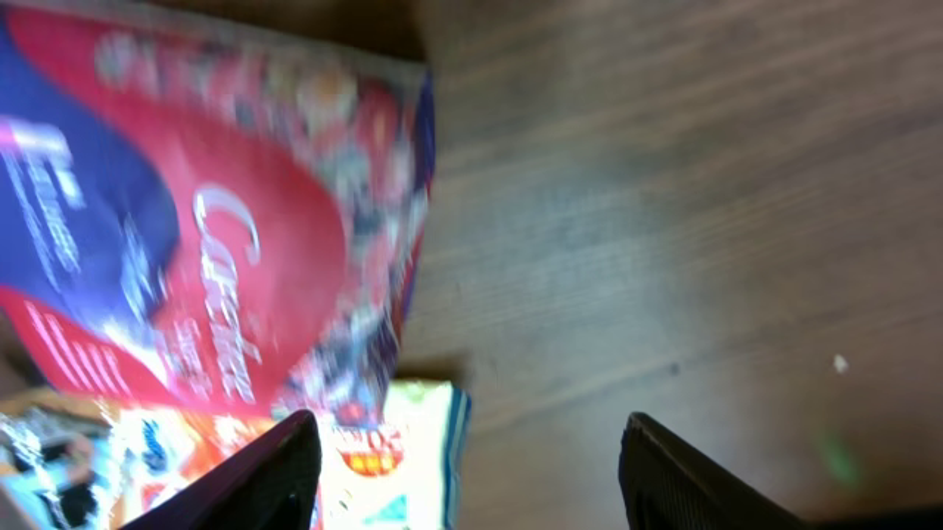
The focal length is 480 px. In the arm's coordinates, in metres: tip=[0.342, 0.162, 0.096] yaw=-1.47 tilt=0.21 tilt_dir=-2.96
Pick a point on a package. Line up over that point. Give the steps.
Package: at (217, 152)
Going straight down, the gripper lands at: (464, 195)
Gap right in the picture ≈ -0.056 m
Gap up in the picture ≈ 0.040 m
Picture right, in the arm's axes = (cos(yaw), sin(yaw)) = (cos(-1.47), sin(-1.47)) = (0.101, -0.995)
Picture up, in the arm's axes = (-sin(yaw), cos(yaw)) = (0.995, 0.101)
Move = gap right × picture right + gap up × picture up = -0.056 × (0.101, -0.995) + 0.040 × (0.995, 0.101) = (0.034, 0.060) m
New position = tip + move = (0.342, 0.162) + (0.034, 0.060) = (0.376, 0.222) m
Length of the move = √(0.034² + 0.060²) = 0.069 m
Lined up before the move (within 0.02 m)? 0.069 ≥ 0.02, so no
